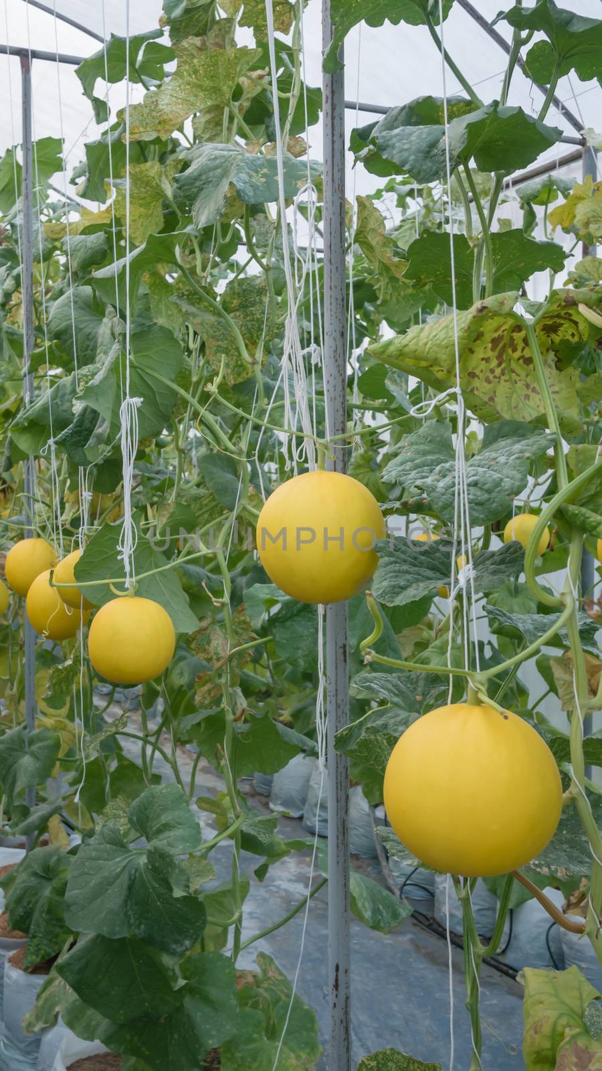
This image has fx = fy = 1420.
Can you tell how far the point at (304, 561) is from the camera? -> 1.30 m
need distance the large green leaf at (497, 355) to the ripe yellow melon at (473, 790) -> 0.42 m
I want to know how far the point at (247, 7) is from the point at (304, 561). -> 0.93 m
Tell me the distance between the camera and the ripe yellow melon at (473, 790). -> 1.15 m
